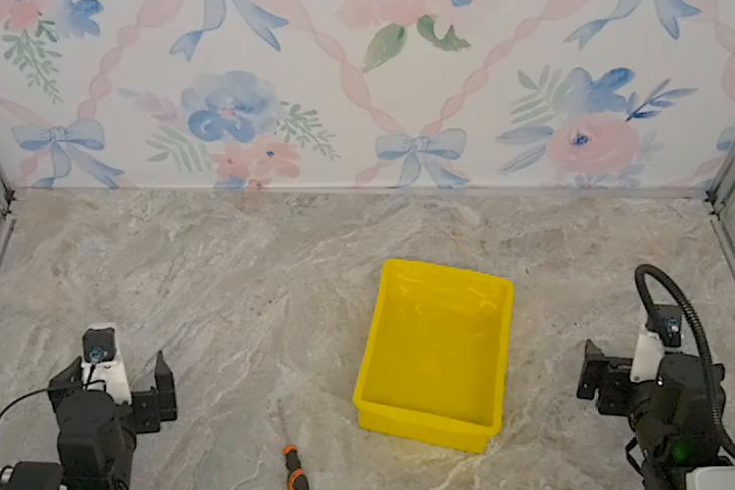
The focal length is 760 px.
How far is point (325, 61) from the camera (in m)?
1.07
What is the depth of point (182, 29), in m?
1.03
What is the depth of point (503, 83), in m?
1.11
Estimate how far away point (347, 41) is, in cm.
105.3
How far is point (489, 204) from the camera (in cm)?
120.9
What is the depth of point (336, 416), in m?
0.98
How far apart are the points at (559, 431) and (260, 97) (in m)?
0.63
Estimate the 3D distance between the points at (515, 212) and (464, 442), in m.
0.43
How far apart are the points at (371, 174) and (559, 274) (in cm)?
34.0
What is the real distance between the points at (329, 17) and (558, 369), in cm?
57.0
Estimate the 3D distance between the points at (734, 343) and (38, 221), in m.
1.04
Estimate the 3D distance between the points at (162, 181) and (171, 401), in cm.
48.6
